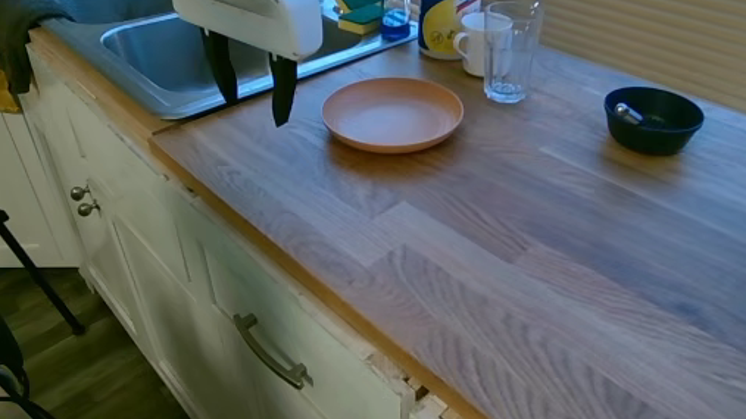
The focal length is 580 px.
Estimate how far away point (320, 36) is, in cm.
57.7
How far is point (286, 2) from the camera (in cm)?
53.6
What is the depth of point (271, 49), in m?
0.59
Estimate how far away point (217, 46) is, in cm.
65.2
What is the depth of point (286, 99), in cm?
63.7
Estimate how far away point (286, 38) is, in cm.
56.6
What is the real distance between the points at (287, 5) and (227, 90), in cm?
19.1
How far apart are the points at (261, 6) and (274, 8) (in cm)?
1.9
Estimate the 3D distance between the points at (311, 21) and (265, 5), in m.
0.05
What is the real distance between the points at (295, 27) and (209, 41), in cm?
16.0
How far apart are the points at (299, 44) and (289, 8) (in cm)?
3.7
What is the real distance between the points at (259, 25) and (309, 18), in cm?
5.9
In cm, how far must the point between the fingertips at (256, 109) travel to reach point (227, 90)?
4.3
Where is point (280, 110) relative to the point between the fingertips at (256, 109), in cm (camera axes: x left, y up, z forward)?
-3.6, -0.4, -4.1
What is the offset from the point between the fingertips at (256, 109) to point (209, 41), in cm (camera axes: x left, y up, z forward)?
4.7, 7.5, -2.3
